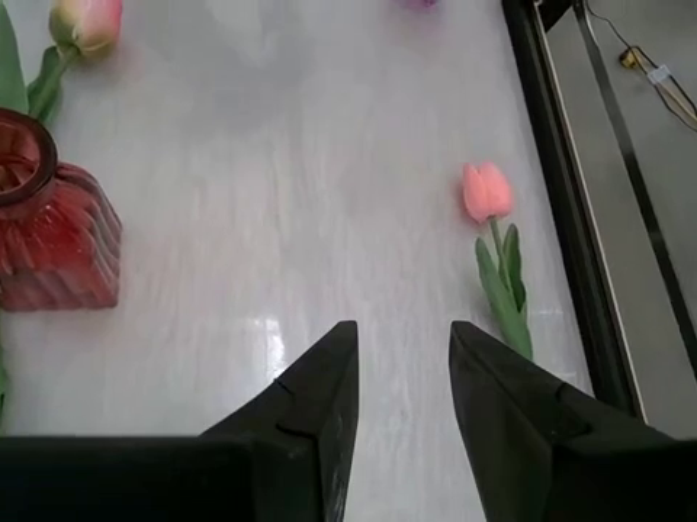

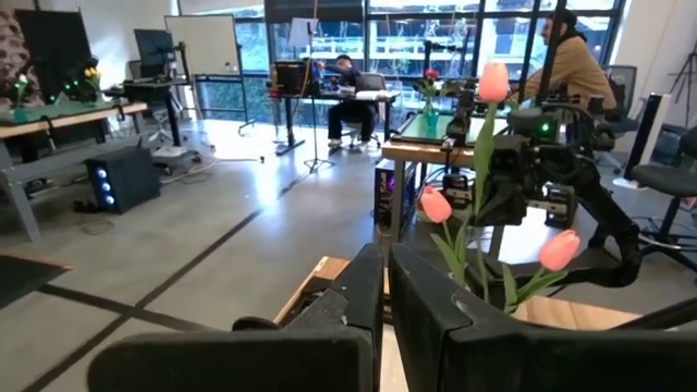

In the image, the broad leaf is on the right.
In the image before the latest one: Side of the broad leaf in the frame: left.
